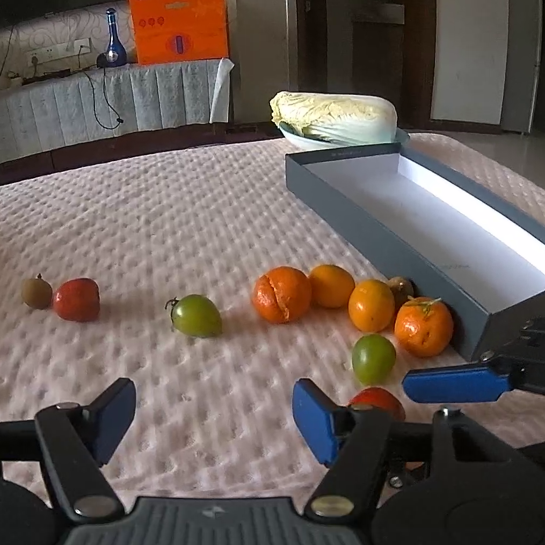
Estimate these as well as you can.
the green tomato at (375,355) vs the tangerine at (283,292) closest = the green tomato
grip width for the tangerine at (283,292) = 41 mm
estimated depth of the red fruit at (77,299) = 274 mm
